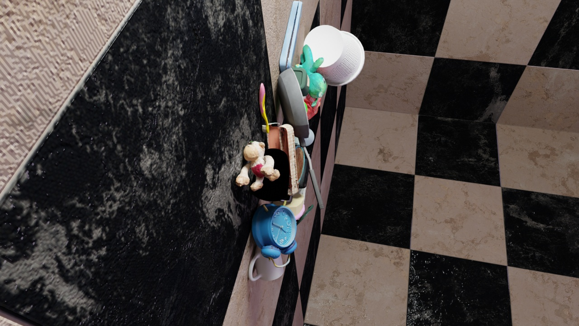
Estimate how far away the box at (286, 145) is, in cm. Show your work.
Edges: (282, 124), (288, 195)
Physical span ≈ 17.4 cm
Apparent span = sqrt((288 - 282)^2 + (195 - 124)^2) = 71 px
Focal length ≈ 420 px
Depth = focal length * physical span / apparent span = 420 * 17.4 / 71 = 102.9 cm
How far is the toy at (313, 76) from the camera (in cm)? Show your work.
Edges: (303, 46), (322, 96)
Physical span ≈ 15.9 cm
Apparent span = sqrt((322 - 303)^2 + (96 - 46)^2) = 53 px
Depth = focal length * physical span / apparent span = 420 * 15.9 / 53 = 126.0 cm
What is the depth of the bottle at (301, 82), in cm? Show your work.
Edges: (295, 66), (306, 95)
Physical span ≈ 8.8 cm
Apparent span = sqrt((306 - 295)^2 + (95 - 66)^2) = 31 px
Depth = focal length * physical span / apparent span = 420 * 8.8 / 31 = 119.2 cm
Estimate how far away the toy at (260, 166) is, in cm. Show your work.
Edges: (255, 141), (255, 191)
Physical span ≈ 10.2 cm
Apparent span = 191 - 141 = 50 px
Depth = focal length * physical span / apparent span = 420 * 10.2 / 50 = 85.7 cm
